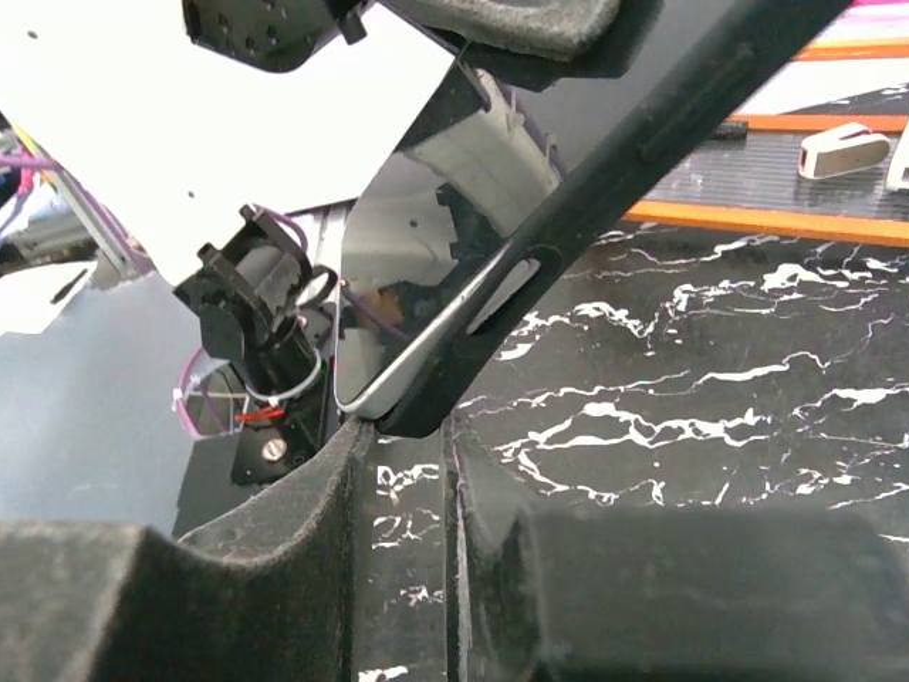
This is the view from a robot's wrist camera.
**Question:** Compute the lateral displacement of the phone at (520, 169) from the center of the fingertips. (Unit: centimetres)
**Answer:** Right 2.1 centimetres.

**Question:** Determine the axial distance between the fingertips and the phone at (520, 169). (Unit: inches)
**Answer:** 0.2 inches.

